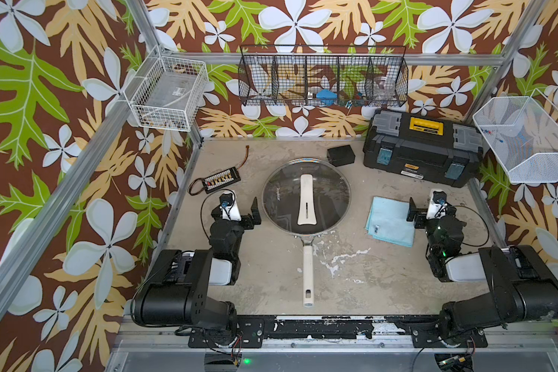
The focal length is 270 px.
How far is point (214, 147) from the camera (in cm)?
123.5
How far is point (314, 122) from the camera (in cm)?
121.7
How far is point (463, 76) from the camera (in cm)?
102.9
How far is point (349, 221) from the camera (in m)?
0.970
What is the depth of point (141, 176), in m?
0.865
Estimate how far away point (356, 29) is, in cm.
88.9
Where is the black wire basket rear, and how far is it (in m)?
(307, 75), 0.986 m
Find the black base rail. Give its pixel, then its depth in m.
(423, 330), 0.756 m
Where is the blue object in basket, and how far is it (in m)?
(327, 97), 0.964 m
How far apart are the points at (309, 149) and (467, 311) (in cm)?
80.4
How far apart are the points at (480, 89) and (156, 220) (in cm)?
130.3
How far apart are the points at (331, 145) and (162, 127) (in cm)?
66.8
